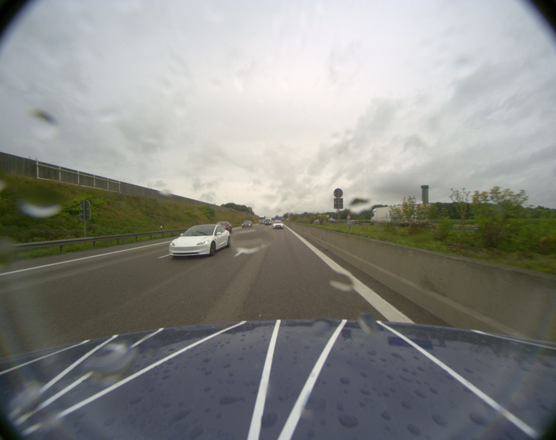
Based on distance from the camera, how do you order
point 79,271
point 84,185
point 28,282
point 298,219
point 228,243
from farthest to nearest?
point 298,219 → point 84,185 → point 228,243 → point 79,271 → point 28,282

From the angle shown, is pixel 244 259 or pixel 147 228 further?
pixel 147 228

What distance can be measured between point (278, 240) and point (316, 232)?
3.55 m

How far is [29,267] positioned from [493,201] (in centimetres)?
1588

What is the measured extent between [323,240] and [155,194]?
1603 inches

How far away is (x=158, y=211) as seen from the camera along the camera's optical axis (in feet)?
108

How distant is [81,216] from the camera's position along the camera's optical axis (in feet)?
59.0

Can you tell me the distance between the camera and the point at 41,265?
28.1 feet

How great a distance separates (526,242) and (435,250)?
4.86 feet

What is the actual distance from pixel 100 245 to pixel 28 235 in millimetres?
3875

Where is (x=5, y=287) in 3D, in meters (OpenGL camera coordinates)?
(-7.77, -1.85, -5.54)

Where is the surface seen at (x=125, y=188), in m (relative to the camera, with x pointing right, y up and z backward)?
(-25.29, 5.47, -32.14)

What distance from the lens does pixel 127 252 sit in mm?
11763

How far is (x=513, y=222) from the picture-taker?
147 inches

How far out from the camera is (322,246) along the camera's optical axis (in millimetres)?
10553

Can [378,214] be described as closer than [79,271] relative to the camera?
No

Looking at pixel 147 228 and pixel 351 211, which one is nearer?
pixel 147 228

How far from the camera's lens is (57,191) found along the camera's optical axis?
19716 millimetres

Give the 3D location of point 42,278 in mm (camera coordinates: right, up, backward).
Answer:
(-7877, -1851, -6494)

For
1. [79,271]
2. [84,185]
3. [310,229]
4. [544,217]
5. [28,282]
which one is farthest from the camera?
[84,185]

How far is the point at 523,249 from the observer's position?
347 centimetres

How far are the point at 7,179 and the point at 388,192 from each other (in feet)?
146

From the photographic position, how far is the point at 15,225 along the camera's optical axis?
1315 centimetres
